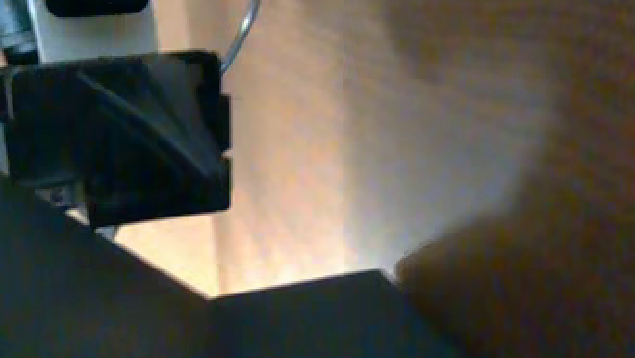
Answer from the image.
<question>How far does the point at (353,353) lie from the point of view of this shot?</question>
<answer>Approximately 21.8 cm</answer>
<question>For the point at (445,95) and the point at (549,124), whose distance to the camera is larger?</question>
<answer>The point at (445,95)</answer>
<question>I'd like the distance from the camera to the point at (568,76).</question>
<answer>Approximately 16.5 cm</answer>
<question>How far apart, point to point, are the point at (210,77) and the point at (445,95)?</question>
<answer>Approximately 10.8 cm</answer>
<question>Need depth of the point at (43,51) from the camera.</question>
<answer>Approximately 23.6 cm</answer>
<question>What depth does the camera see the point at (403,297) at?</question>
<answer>Approximately 26.5 cm</answer>
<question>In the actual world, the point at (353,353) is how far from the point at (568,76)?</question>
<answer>Approximately 11.2 cm</answer>
